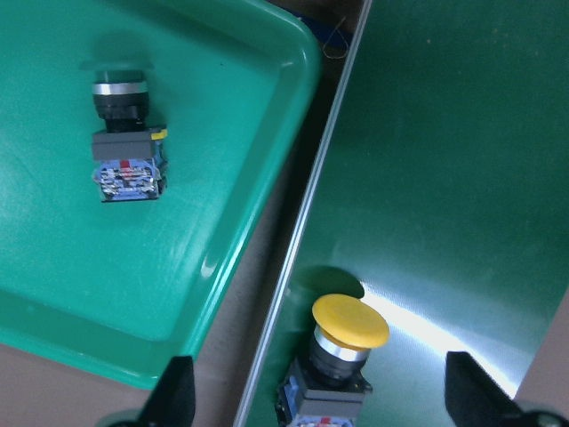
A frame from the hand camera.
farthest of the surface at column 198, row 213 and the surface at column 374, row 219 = The surface at column 198, row 213.
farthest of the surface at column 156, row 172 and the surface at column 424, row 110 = The surface at column 156, row 172.
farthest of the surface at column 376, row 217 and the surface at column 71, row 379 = The surface at column 71, row 379.
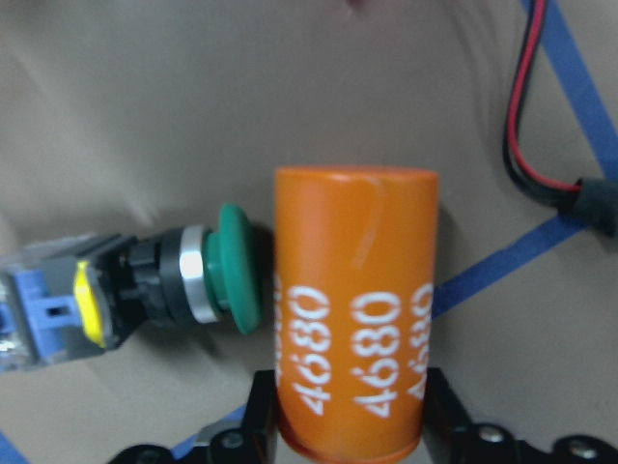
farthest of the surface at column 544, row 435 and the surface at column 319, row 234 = The surface at column 544, row 435.
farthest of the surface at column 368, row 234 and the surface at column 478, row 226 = The surface at column 478, row 226.
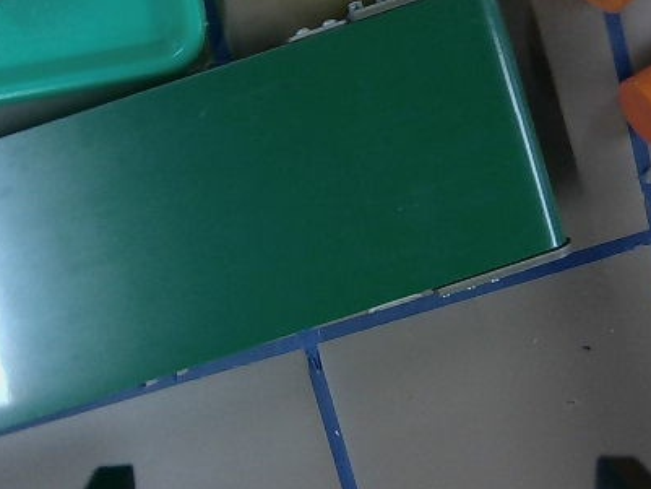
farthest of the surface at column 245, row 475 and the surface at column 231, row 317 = The surface at column 245, row 475.
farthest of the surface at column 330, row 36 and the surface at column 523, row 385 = The surface at column 523, row 385.
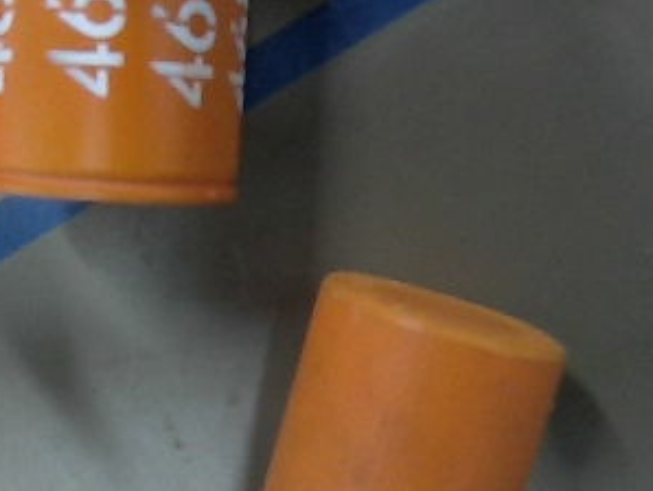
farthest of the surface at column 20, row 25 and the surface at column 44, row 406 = The surface at column 44, row 406.
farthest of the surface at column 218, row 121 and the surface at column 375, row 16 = The surface at column 375, row 16.
